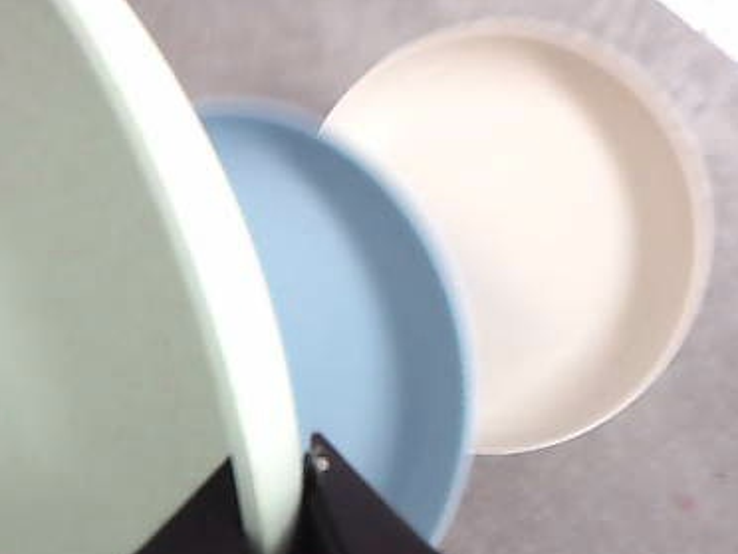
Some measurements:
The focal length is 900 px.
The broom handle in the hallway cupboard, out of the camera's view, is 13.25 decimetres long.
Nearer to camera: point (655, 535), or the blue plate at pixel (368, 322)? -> The blue plate at pixel (368, 322).
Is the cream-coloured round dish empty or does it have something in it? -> It's empty
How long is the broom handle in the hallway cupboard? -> The broom handle is 13.25 decimetres long.
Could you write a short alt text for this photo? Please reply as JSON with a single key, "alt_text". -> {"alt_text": "Three round dishes in pale green, blue and cream seen from above a grey surface, with a dark gripper at the bottom edge"}
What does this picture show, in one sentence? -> A dark gripper appears at the rim of a pale green dish close to the camera, with a blue dish and a cream dish beyond it on a mottled grey surface.
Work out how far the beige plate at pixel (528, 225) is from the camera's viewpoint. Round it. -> 44 centimeters.
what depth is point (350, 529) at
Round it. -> 10 centimeters.
